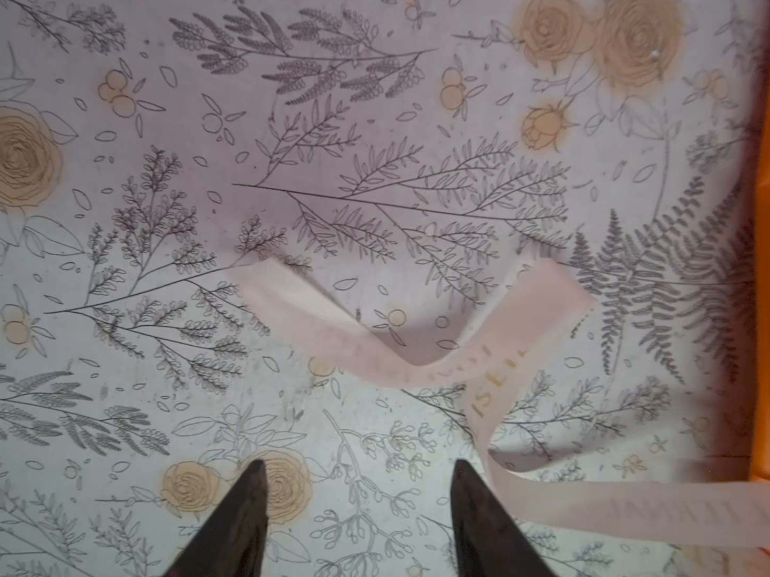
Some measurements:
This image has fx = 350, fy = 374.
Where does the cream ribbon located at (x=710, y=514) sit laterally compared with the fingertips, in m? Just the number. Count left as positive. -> -0.160
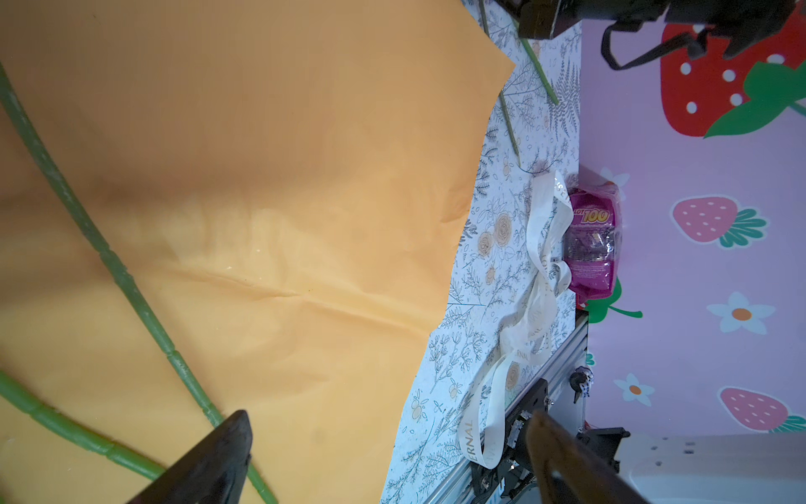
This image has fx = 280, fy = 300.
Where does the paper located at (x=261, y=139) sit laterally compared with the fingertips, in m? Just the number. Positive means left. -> 0.074
